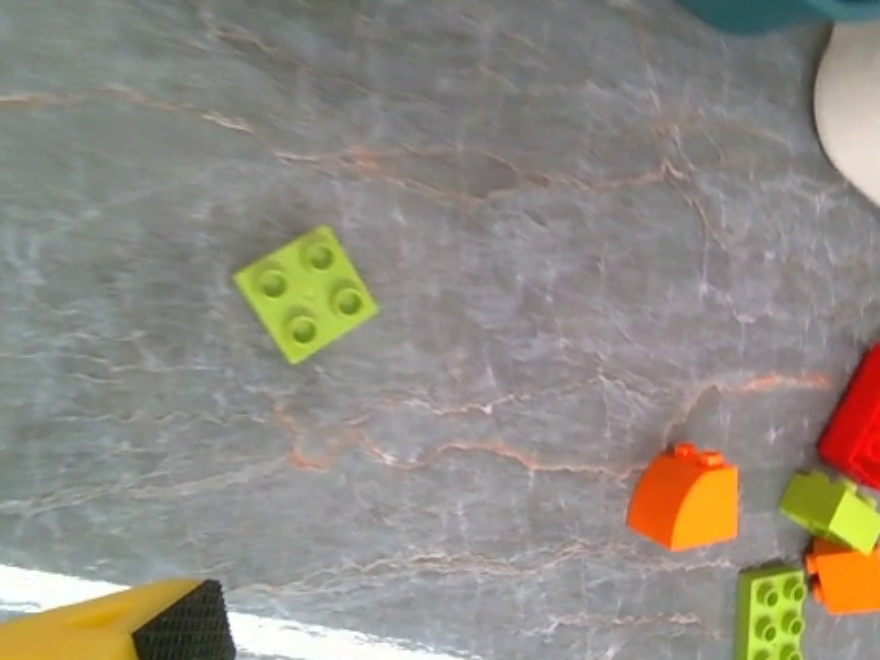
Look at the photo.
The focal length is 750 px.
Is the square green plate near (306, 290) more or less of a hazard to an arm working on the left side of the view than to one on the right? more
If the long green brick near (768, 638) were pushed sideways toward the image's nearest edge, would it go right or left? right
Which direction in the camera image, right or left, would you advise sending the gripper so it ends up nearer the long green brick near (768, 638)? right
